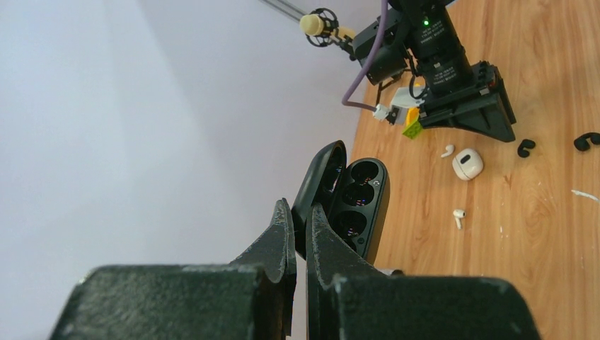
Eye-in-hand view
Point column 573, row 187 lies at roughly 14.5 inches from the camera.
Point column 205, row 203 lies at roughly 29.6 inches from the camera.
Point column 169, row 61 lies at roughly 31.1 inches from the camera.
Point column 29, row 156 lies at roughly 24.8 inches from the camera.
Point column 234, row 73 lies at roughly 33.7 inches from the camera.
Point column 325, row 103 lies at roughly 37.9 inches from the camera.
